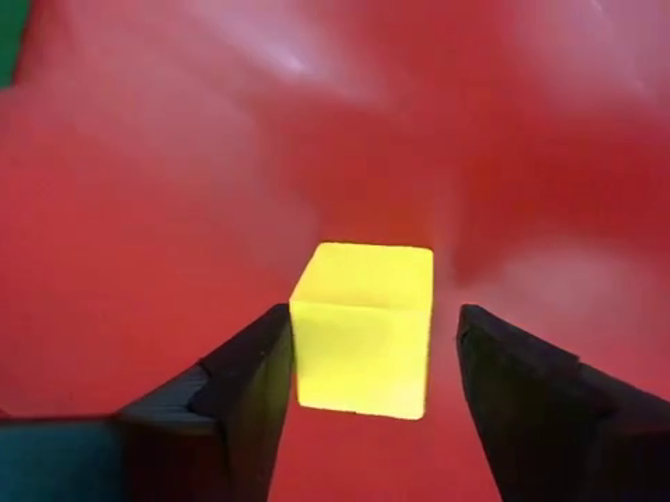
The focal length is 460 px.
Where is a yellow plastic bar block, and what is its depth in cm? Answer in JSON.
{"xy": [362, 297], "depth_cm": 9.8}
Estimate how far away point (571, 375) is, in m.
0.070
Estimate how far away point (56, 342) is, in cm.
16.5
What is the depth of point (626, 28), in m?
0.093
